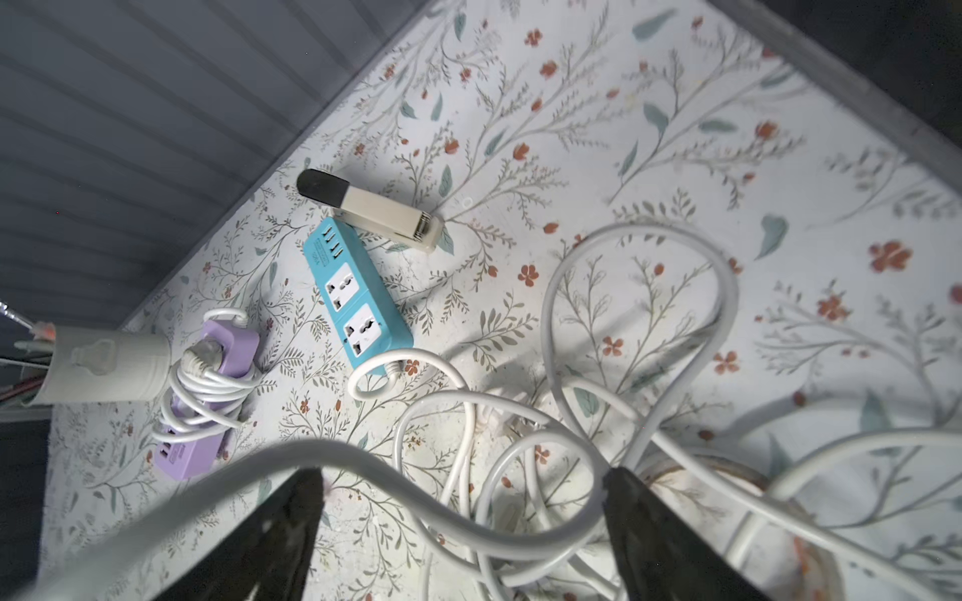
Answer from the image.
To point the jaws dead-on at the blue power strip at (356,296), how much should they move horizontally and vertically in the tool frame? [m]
Left by 0.103 m / down by 0.051 m.

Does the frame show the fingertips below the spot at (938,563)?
No.

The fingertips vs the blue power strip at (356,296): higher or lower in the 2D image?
Lower.

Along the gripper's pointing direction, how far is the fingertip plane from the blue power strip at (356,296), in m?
Approx. 0.212 m.

